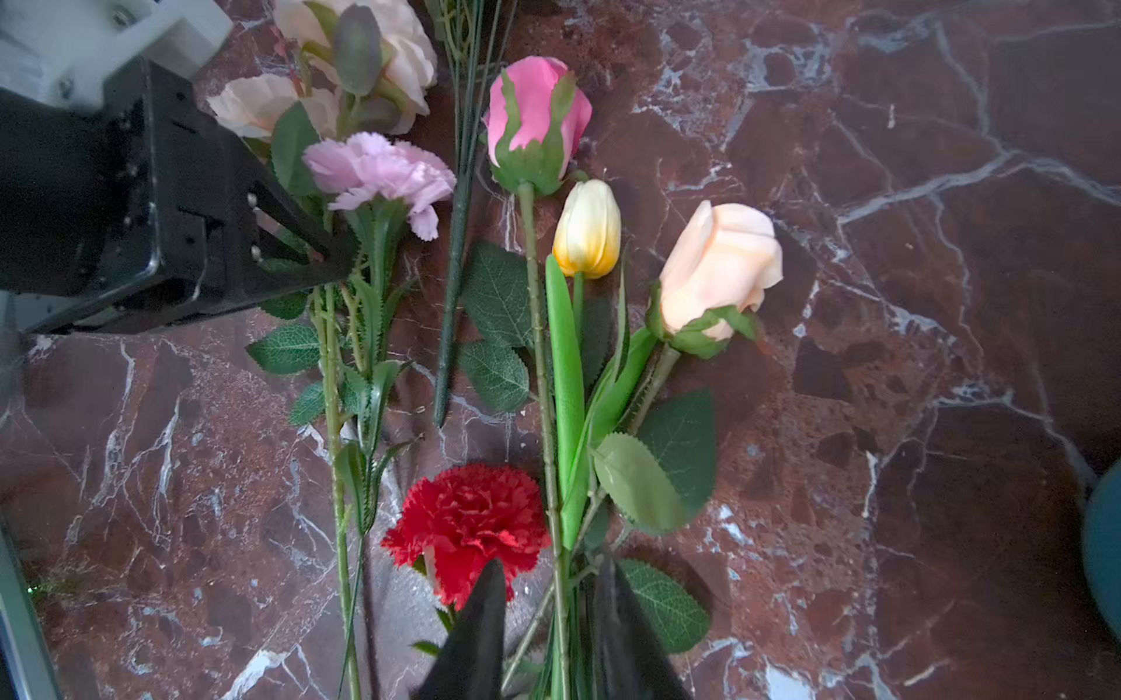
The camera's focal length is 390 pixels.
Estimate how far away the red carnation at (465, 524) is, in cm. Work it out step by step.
Real size ≈ 6.1 cm
Edge pixels: (411, 487), (531, 570)
Size in the image = √((531 - 411)² + (570 - 487)²) = 146 px
Distance = focal length · real size / size in the image = 390 · 6.1 / 146 = 16.3 cm
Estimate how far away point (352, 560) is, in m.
0.212
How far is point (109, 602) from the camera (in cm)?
23.6
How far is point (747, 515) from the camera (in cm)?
18.4
